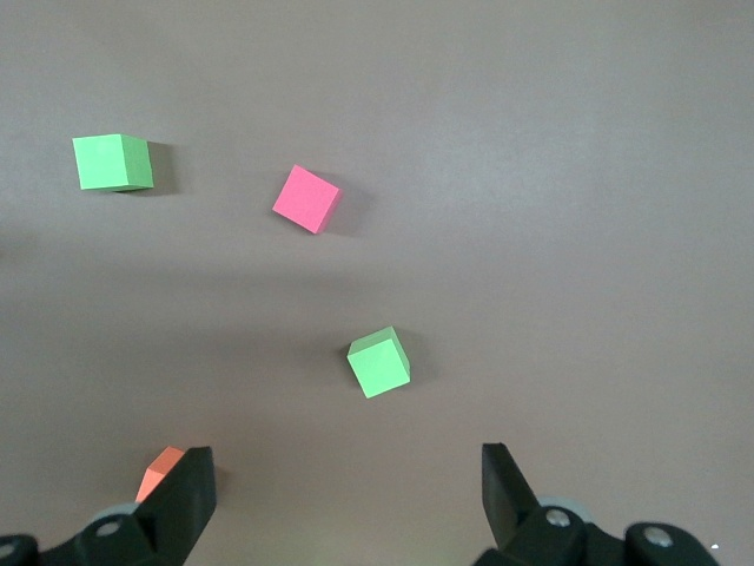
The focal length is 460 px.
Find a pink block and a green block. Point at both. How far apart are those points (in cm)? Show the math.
Pink block: pixel (308, 201), depth ~ 53.9 cm
Green block: pixel (378, 360), depth ~ 54.9 cm
Offset in the image plane ~ 20.7 cm
Depth offset = 54.9 - 53.9 = 1.0 cm
Total distance = sqrt(offset in the image plane**2 + depth offset**2) = sqrt(20.7**2 + 1.0**2) = 20.7 cm
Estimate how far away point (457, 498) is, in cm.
64.6
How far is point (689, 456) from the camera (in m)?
0.615
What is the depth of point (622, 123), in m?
0.555
